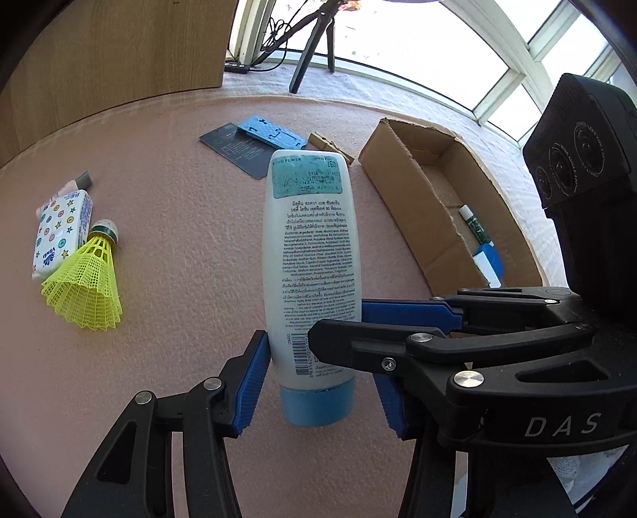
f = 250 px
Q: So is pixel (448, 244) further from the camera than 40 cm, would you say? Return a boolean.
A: false
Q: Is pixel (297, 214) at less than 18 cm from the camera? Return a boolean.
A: true
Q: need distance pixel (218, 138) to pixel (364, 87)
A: 38.2 cm
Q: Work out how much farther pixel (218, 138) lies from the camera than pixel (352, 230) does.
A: 11.0 cm
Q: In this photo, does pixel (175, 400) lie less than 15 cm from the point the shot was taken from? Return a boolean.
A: true
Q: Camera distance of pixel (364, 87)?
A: 41.5 cm
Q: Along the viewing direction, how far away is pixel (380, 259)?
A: 22.0 cm
